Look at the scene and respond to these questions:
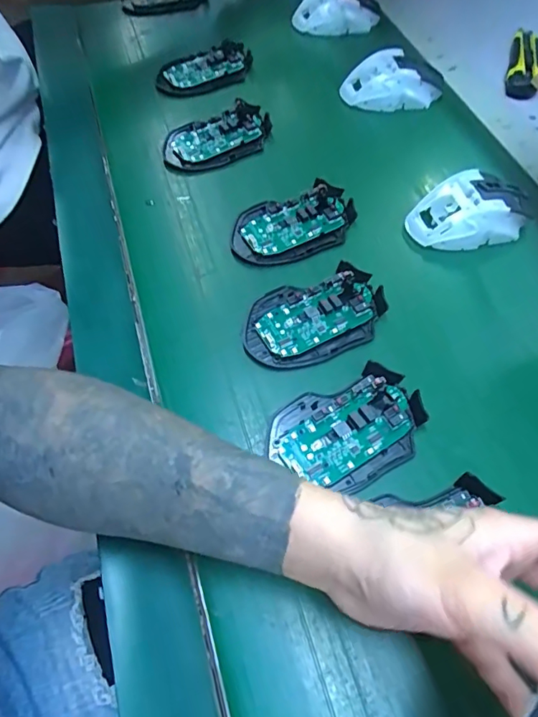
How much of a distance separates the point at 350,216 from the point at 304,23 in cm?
34.8

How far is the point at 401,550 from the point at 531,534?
0.064 m

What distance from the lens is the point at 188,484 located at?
9.82 inches

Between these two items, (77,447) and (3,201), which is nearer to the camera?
(77,447)

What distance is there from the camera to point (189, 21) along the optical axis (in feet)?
2.203

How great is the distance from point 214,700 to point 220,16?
81.1cm

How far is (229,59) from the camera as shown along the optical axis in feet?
1.883

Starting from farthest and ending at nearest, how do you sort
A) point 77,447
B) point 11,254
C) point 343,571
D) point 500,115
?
point 11,254 > point 500,115 > point 77,447 > point 343,571

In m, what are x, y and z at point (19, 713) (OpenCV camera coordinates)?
(-0.186, 0.265, 0.362)

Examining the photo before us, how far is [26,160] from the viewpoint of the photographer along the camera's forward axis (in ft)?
2.288

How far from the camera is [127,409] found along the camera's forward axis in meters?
0.270

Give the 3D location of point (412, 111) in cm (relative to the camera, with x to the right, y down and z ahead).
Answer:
(16.2, -27.8, 54.6)

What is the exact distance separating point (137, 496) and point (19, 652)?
0.243 meters

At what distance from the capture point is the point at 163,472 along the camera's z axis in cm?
25.3

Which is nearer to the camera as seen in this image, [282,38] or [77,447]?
[77,447]

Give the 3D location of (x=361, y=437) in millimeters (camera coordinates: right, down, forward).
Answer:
(63, 54, 331)

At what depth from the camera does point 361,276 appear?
40.0 centimetres

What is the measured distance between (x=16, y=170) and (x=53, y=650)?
23.98 inches

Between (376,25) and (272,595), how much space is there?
0.690 meters

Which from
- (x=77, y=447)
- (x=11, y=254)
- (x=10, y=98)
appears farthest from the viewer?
(x=11, y=254)

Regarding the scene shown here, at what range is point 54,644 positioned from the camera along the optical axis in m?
0.388

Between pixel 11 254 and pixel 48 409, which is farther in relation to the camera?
pixel 11 254

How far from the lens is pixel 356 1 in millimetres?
624
